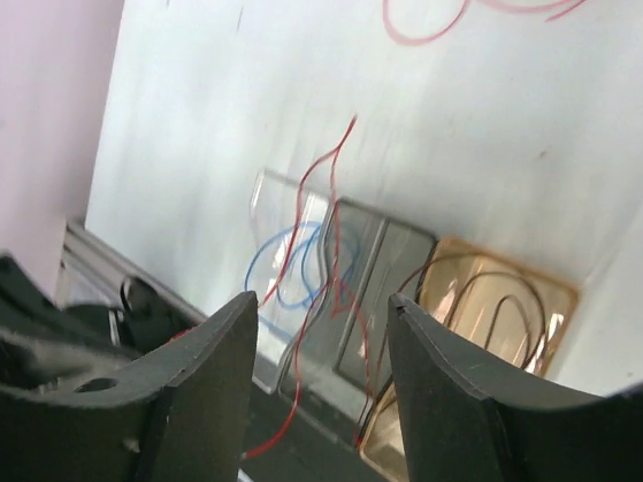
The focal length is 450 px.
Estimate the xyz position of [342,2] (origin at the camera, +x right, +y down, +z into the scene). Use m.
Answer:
(0.018, -0.206, 0.391)

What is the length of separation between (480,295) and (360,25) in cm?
24.1

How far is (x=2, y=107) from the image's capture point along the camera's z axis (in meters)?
0.582

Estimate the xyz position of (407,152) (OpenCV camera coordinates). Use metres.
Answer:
(0.067, -0.069, 0.353)

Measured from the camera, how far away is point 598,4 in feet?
0.906

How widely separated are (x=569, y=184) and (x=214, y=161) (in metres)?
0.348

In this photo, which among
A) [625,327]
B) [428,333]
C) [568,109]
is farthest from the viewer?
[568,109]

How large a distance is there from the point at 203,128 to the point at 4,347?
31.8cm

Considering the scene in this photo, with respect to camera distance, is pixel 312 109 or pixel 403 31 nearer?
pixel 403 31

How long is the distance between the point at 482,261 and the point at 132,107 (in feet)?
1.611

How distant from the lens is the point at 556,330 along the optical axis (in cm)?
28.7

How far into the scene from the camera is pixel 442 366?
0.085 m

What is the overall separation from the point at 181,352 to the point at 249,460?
16.15 inches

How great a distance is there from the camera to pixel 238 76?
1.540 feet

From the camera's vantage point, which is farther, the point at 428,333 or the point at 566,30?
the point at 566,30

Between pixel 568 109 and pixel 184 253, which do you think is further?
pixel 184 253

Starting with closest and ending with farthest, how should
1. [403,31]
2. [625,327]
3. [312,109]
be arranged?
1. [625,327]
2. [403,31]
3. [312,109]

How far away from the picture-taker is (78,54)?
0.624 meters

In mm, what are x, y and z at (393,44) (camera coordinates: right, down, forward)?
(58, -157, 361)

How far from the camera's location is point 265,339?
1.446 ft

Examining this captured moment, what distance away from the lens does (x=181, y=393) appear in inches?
2.84

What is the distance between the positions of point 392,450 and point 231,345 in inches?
9.89

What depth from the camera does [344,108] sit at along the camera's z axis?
0.389 meters
